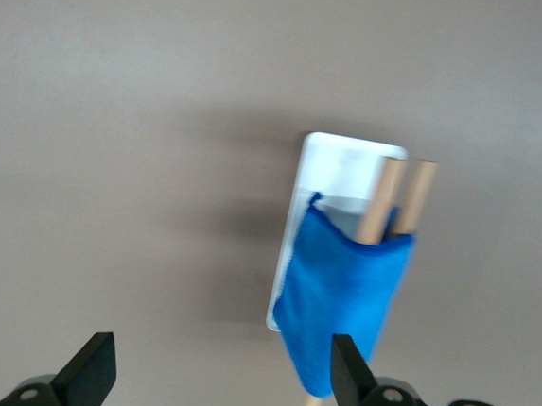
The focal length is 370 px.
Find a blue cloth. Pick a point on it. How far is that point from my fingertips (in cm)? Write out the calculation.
Where the fingertips would meet: pixel (223, 356), depth ≈ 16.4 cm
Blue cloth: pixel (342, 280), depth ≈ 29.7 cm
Forward = object depth - fingertip depth = 29.7 - 16.4 = 13.3 cm
Right of the fingertips ≈ 8.9 cm
Down from the fingertips ≈ -1.2 cm
Total distance = sqrt(forward^2 + right^2 + down^2) = sqrt(13.3^2 + 8.9^2 + (-1.2)^2) = 16.0 cm
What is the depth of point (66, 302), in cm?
43.1
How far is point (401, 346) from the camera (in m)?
0.475
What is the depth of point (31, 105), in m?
0.366
